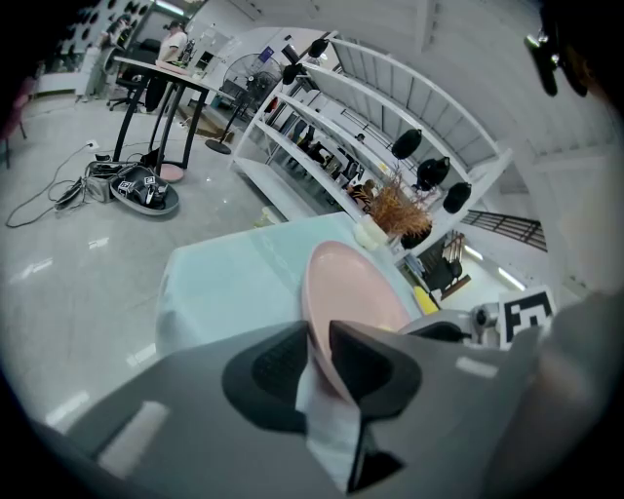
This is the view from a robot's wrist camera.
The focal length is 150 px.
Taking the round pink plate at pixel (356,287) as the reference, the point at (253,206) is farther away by 115.5 centimetres.
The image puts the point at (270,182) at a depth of 155.3 centimetres.
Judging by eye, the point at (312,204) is 184.3 centimetres from the camera.
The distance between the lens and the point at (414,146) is 77.5 centimetres.
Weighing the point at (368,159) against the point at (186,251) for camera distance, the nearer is the point at (186,251).
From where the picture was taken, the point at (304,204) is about 180.2 centimetres away.
